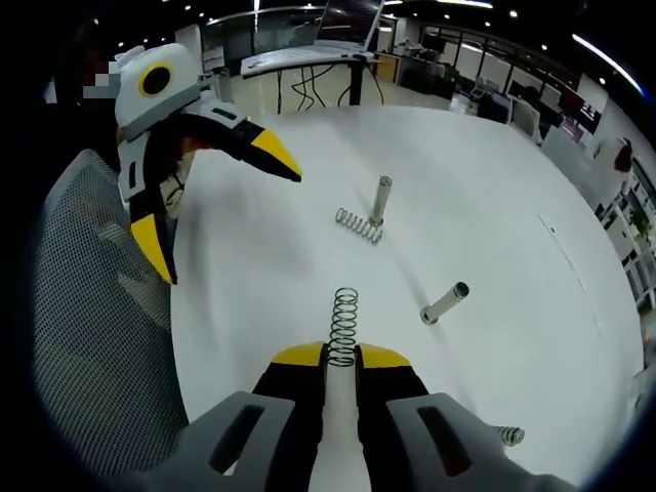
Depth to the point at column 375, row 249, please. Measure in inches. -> 8 inches
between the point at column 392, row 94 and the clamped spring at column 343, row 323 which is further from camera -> The point at column 392, row 94
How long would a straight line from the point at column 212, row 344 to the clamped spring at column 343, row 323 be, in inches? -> 5 inches
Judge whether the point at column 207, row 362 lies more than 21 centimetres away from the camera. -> No
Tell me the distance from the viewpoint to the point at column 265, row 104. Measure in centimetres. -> 246 centimetres
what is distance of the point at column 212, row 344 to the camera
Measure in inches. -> 6 inches
